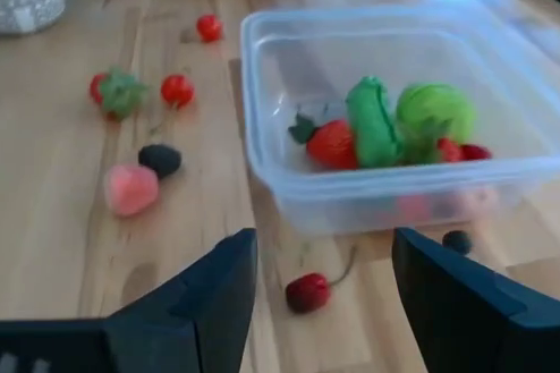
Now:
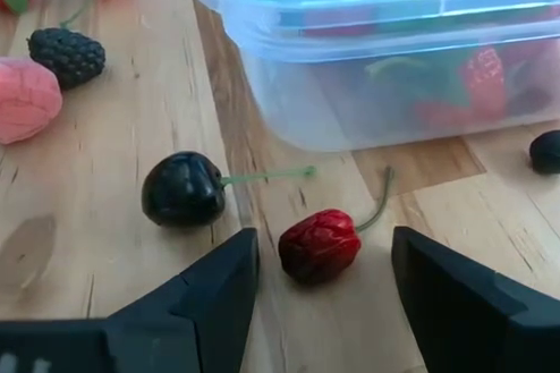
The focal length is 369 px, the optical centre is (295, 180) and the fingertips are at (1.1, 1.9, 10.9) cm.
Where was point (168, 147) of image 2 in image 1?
[221, 224]
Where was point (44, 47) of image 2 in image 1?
[150, 157]
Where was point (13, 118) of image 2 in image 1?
[133, 203]
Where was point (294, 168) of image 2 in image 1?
[298, 243]
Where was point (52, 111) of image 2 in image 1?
[153, 198]
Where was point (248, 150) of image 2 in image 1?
[270, 229]
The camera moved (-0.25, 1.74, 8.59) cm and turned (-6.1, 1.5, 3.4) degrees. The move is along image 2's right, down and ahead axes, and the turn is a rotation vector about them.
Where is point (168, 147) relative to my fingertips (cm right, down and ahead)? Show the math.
In image 1: (221, 224)
Lens distortion: small
With the camera's turn undone = (221, 224) rotated by (6.1, -1.5, -3.4) degrees = (213, 189)
Shift in x = 213 - 168 = 45 px
Pixels from centre = 213 - 295 = -82 px
Depth = (focal length * move right - pixels from centre * move ahead) / shift = (369 * (-0.25) - (-82) * 8.59) / 45 = (-92.25 - (-704.38)) / 45 = 612.13 / 45 = 13.6 cm
Right of the camera = (x - centre x) * depth / focal length = (168 - 295) * 13.6 / 369 = -4.7 cm
Down from the camera = (y - centre y) * depth / focal length = (147 - 180) * 13.6 / 369 = -1.2 cm
Offset = (right, down, depth) - fingertips = (-4.7, -1.2, 13.6) - (1.1, 1.9, 10.9) = (-5.8, -3.1, 2.7) cm
Between the fingers? no
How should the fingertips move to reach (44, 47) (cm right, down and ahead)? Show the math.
In image 1: (150, 157)
Lens distortion: small
With the camera's turn undone = (150, 157) rotated by (6.1, -1.5, -3.4) degrees = (135, 126)
Shift in x = 135 - 44 = 91 px
Pixels from centre = 135 - 295 = -160 px
Depth = (focal length * move right - pixels from centre * move ahead) / shift = (369 * (-0.25) - (-160) * 8.59) / 91 = (-92.25 - (-1374.4)) / 91 = 1282.15 / 91 = 14.1 cm
Right of the camera ≈ -9.7 cm
Down from the camera ≈ -5.2 cm
Offset = (right, down, depth) - fingertips = (-9.7, -5.2, 14.1) - (1.1, 1.9, 10.9) = (-10.8, -7.1, 3.2) cm
Between the fingers? no
